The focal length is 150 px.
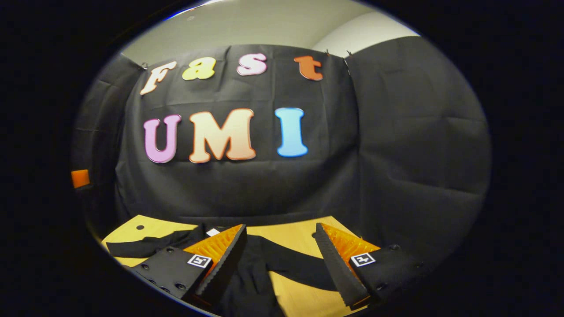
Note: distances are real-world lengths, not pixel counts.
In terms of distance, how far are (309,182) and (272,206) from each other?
27.1 centimetres

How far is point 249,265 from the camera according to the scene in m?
0.342

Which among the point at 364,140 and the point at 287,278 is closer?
the point at 287,278

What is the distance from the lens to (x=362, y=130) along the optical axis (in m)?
0.810

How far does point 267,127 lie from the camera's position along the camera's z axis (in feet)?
2.585

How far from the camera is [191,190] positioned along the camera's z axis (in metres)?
0.741

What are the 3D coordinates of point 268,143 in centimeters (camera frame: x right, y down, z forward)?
(-5.6, -18.3, 79.5)

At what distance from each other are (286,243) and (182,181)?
689 mm

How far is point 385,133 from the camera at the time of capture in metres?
0.623

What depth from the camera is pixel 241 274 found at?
29.6cm

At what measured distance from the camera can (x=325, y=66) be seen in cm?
80.8

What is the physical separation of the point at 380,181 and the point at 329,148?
0.390 m

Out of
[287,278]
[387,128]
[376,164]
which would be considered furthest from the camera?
[376,164]

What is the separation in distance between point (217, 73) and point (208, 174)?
751 mm

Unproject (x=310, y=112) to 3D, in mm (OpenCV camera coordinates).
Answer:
(199, -414, 816)

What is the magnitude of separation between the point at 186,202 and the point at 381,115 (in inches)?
51.19

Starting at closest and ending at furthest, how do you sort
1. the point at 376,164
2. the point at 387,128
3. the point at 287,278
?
the point at 287,278
the point at 387,128
the point at 376,164

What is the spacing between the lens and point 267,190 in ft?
2.703

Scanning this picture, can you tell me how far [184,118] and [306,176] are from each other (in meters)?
0.833

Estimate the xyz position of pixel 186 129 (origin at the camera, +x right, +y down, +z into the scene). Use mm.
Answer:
(-530, -279, 687)

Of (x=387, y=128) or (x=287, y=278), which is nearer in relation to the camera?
(x=287, y=278)

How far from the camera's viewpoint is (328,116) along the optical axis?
0.822 m
